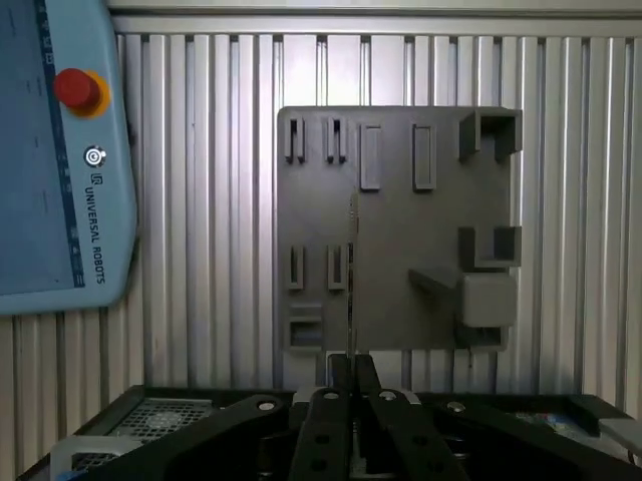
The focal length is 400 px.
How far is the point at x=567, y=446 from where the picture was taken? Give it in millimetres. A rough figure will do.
82
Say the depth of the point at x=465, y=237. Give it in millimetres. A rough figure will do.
332
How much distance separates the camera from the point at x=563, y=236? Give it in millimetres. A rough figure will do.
360
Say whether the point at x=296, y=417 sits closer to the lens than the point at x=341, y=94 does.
Yes.
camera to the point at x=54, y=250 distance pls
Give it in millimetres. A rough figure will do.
326
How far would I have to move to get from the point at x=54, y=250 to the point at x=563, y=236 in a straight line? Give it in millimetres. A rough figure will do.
446
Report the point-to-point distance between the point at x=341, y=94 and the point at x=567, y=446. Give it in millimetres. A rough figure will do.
327
